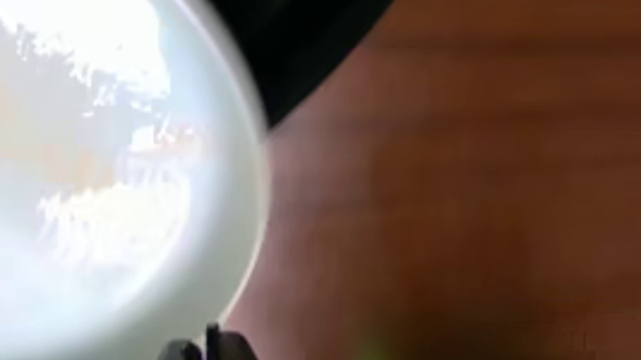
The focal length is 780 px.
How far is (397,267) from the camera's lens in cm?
25.6

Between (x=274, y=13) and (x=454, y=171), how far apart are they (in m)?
0.076

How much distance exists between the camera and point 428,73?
223mm

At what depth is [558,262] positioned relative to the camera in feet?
0.864

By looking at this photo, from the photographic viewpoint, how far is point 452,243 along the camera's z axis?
0.254 metres

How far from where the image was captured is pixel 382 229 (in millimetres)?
248

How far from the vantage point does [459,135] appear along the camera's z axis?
23.4 centimetres

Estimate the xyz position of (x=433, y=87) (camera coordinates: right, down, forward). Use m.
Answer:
(0.030, -0.026, 0.225)

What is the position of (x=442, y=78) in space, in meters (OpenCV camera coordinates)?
(0.033, -0.029, 0.224)

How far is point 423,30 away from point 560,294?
0.346ft

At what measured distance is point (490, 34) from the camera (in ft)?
0.719

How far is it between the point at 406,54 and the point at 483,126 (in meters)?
0.033

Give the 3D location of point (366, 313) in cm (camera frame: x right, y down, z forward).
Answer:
(1.3, 4.3, 26.4)

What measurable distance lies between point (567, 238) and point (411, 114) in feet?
0.225

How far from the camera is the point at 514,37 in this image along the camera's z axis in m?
0.221

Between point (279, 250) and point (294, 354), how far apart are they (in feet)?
0.140

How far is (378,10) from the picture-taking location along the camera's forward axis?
0.624 feet
